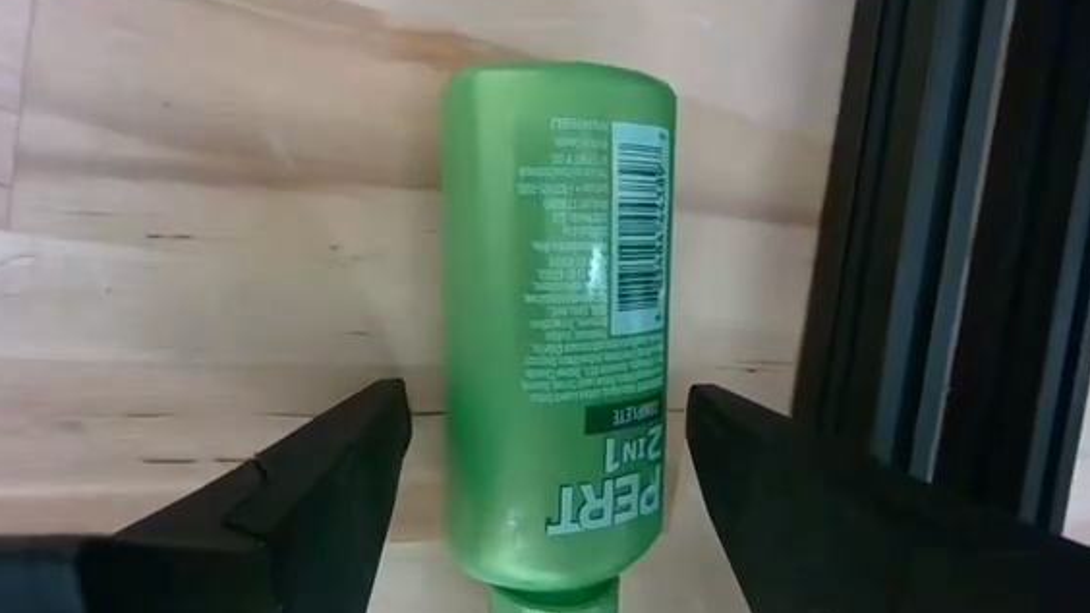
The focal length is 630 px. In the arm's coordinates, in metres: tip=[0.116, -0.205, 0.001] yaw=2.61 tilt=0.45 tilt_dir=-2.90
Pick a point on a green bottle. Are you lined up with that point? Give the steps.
Green bottle: at (561, 331)
Where the gripper would land: (546, 407)
Offset right in the picture ≈ -0.004 m
Offset up in the picture ≈ 0.015 m
Picture right, in the arm's axes = (cos(yaw), sin(yaw)) = (cos(2.61), sin(2.61)) = (-0.862, 0.507)
Picture up, in the arm's axes = (-sin(yaw), cos(yaw)) = (-0.507, -0.862)
Move = offset right × picture right + offset up × picture up = -0.004 × (-0.862, 0.507) + 0.015 × (-0.507, -0.862) = (-0.004, -0.015) m
Target = tip + move = (0.116, -0.205) + (-0.004, -0.015) = (0.112, -0.220) m
Distance to move = √((-0.004)² + (-0.015)²) = 0.016 m
Lined up (within 0.02 m)? 0.016 < 0.02, so yes
